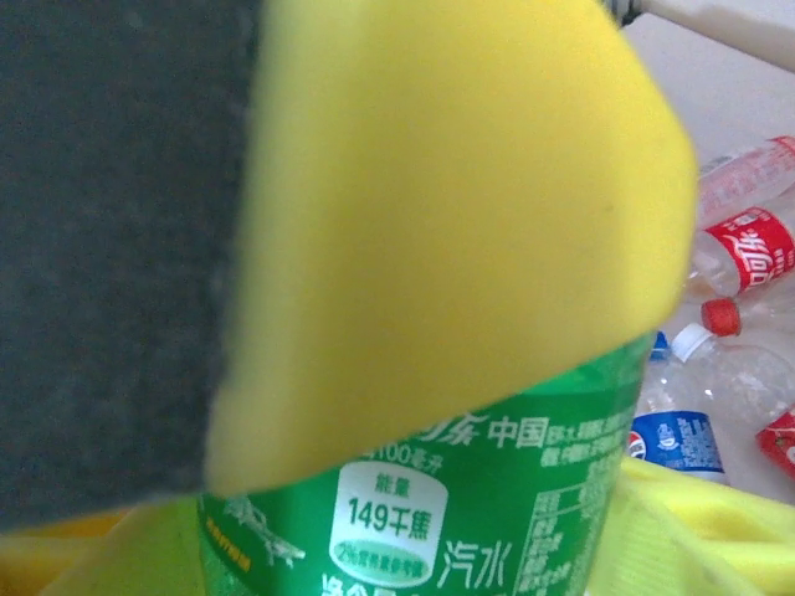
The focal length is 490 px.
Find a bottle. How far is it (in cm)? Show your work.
Position in the image: (749, 381)
Endpoints: (724, 424), (767, 350)
Apparent size = √((767 - 724)² + (424 - 350)²) = 86 px
Physical size ≈ 6.7 cm
Depth = focal length × physical size / apparent size = 490 × 6.7 / 86 = 38.2 cm
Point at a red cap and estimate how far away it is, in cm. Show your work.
Position in the image: (718, 313)
Endpoints: (719, 298), (722, 335)
Apparent size = √((722 - 719)² + (335 - 298)²) = 37 px
Physical size ≈ 3.0 cm
Depth = focal length × physical size / apparent size = 490 × 3.0 / 37 = 39.7 cm
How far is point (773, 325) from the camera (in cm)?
38.3
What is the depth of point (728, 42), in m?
0.565
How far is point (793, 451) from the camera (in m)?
0.321
